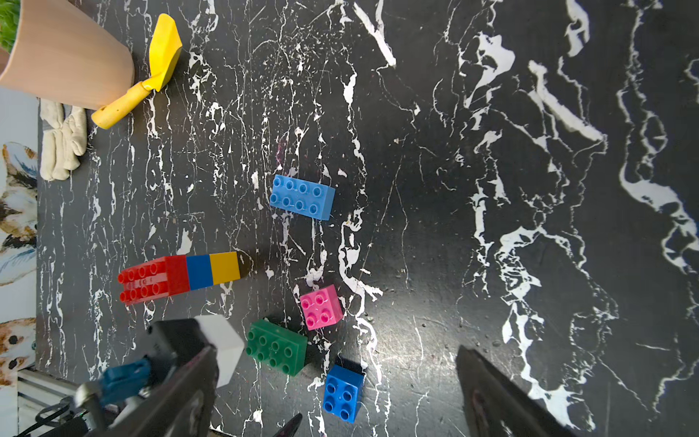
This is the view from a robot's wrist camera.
Question: Which sideways move, left or right, lines the gripper up with the green brick at [275, 345]?
A. right
B. left
Answer: B

Question: Judging by the photo, are the gripper fingertips left of the yellow brick at [224, 261] or right of it?
A. left
B. right
Answer: B

Question: Compared with the green brick at [275, 345], is the yellow brick at [224, 261] down or up in the picture?
A. down
B. up
Answer: B

Question: Will moving the gripper forward by 2in overshoot the green brick at [275, 345] at the fingertips?
A. Yes
B. No
Answer: B

